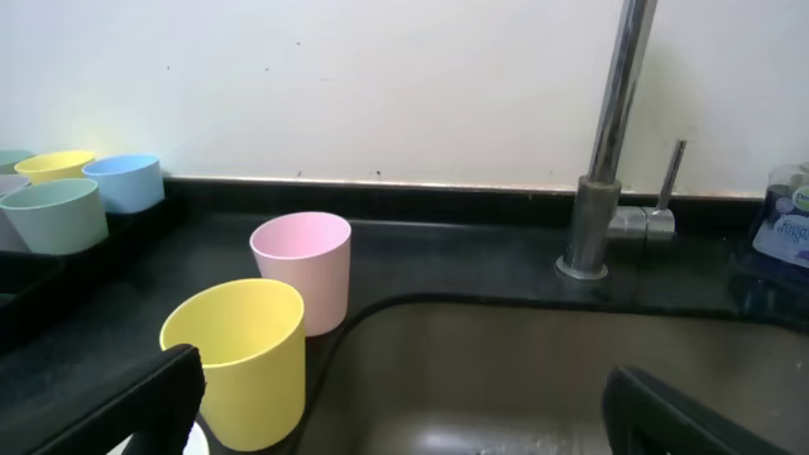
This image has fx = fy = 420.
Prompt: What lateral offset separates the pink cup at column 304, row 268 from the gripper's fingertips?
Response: 7.5 centimeters left

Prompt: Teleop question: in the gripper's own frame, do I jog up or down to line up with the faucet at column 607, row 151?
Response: down

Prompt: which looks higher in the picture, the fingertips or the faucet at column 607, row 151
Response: the faucet at column 607, row 151

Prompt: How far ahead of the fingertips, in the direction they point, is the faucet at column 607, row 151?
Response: around 28.2 centimeters

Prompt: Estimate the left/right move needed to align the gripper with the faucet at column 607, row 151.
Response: 17.2 centimeters right

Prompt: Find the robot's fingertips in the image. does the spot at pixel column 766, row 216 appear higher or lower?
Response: higher

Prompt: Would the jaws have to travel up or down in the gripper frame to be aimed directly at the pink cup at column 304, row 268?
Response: down

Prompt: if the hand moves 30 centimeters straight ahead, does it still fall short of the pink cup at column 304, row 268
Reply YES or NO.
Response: NO

